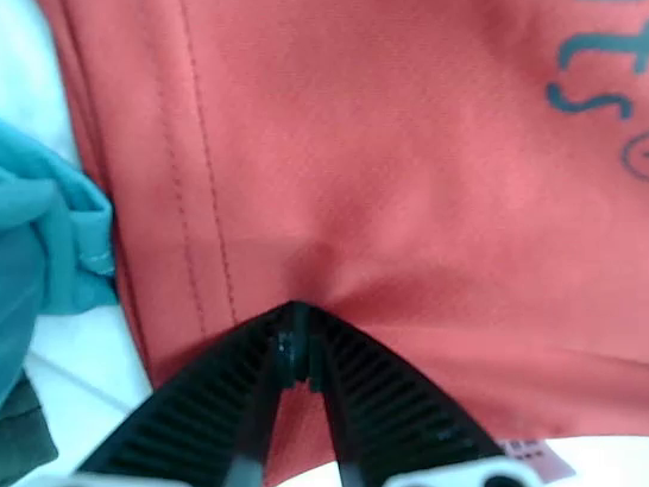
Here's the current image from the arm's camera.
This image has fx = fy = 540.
Question: what's the real distance the spot at [390, 203] to the spot at [353, 19]
Answer: 36 mm

Question: Report the depth value at the spot at [390, 203].
Answer: 111 mm

Question: Is it the spot at [353, 19] or the spot at [313, 292] that's farther from the camera?
Answer: The spot at [313, 292]

Question: What is the distance between the camera and the spot at [219, 23]?
Answer: 95 mm

